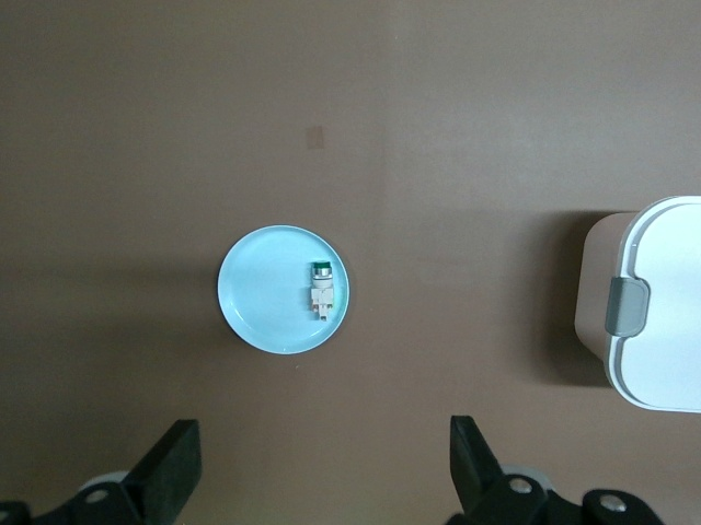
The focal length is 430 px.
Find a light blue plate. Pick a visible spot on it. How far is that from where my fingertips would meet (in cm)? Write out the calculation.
Where the fingertips would meet: pixel (327, 427), depth ≈ 16.4 cm
Light blue plate: pixel (266, 268), depth ≈ 60.6 cm
Forward = object depth - fingertip depth = 60.6 - 16.4 = 44.2 cm
Right of the fingertips ≈ -11.4 cm
Down from the fingertips ≈ -6.1 cm
Distance = √(forward² + right² + down²) = √(44.2² + (-11.4)² + (-6.1)²) = 46.1 cm
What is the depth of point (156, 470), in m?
0.117
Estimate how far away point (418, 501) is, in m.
0.663
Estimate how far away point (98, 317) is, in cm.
62.6
